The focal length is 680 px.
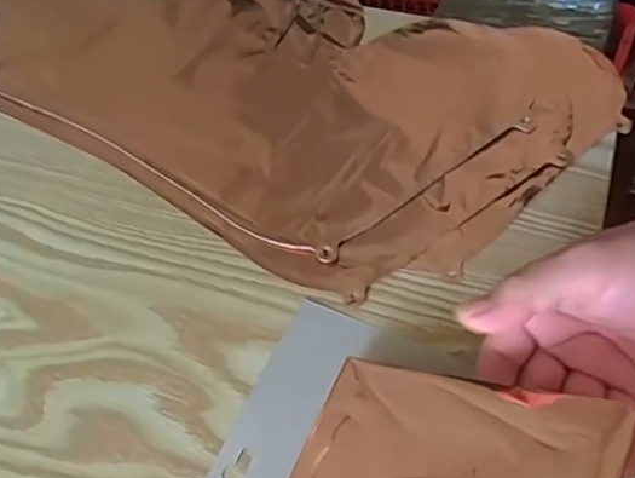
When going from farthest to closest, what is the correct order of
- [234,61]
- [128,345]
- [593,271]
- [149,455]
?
[234,61] > [128,345] > [149,455] > [593,271]

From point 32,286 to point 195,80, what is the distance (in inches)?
6.98

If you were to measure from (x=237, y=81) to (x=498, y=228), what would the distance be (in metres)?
0.208

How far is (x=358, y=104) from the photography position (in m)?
0.447

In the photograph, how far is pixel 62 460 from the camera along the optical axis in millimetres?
334

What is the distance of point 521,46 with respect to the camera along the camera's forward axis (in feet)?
1.514

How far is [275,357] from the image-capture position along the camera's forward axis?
353 mm

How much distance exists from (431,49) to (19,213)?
285 millimetres

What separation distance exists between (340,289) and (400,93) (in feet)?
0.488

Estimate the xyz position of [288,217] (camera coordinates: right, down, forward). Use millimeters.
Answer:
(-17, -13, 402)

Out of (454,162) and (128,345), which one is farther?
(454,162)

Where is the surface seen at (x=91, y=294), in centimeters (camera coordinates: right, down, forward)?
(-12.5, 3.1, 38.6)

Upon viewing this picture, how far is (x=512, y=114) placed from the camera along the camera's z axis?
1.406 ft

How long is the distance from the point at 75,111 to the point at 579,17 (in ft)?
1.938

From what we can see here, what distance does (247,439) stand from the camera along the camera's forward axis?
0.328 m

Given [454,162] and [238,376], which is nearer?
[238,376]

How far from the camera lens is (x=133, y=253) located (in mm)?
399

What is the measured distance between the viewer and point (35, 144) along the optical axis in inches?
17.90

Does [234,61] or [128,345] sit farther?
[234,61]

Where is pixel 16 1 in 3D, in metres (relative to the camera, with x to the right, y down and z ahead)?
(-0.229, -0.181, 0.534)

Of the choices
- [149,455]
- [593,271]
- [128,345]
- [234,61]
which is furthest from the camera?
[234,61]

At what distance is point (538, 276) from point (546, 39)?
262 millimetres

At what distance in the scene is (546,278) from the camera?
262 millimetres
